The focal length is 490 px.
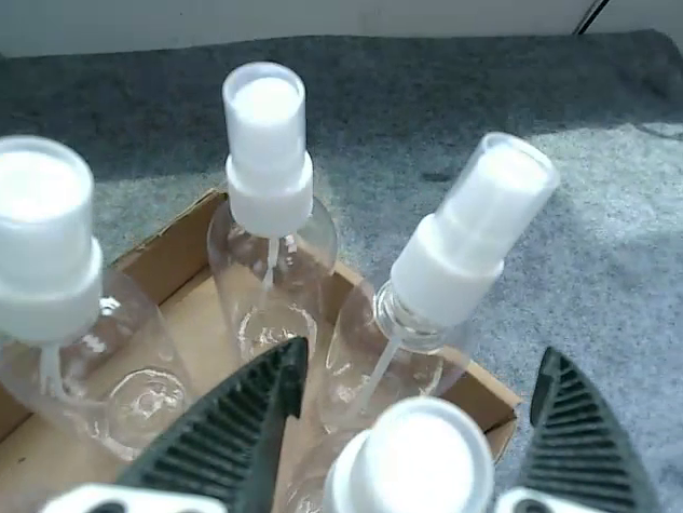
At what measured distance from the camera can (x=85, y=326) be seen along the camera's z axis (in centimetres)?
11.1

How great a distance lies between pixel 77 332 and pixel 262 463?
5.3 centimetres

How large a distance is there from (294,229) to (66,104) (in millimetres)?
227

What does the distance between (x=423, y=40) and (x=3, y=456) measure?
35.1cm

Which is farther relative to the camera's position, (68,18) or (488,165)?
(68,18)

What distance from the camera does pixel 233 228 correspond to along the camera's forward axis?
14.2cm

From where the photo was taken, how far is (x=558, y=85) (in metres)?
0.353

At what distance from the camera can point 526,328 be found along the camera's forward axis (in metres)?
0.248

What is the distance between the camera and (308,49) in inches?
13.48

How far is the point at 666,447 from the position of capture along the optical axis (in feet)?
0.736

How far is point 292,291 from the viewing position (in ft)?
0.534

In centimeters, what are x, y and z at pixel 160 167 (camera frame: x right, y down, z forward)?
(-10.1, -5.0, 27.6)

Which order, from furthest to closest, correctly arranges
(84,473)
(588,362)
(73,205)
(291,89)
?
(588,362) > (84,473) > (291,89) > (73,205)

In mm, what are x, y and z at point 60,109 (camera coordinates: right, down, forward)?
(-164, -86, 289)

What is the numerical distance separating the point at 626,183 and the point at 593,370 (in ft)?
0.451

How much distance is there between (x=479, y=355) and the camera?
0.773ft

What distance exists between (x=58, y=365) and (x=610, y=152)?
333mm

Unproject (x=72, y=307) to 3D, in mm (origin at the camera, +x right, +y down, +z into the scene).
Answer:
(-54, 10, 100)

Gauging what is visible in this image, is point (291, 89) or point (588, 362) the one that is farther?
point (588, 362)

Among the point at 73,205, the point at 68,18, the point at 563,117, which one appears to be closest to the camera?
the point at 73,205

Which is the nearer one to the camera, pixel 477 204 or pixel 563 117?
pixel 477 204

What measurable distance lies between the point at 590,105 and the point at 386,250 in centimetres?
20.3

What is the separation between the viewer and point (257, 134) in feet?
0.357
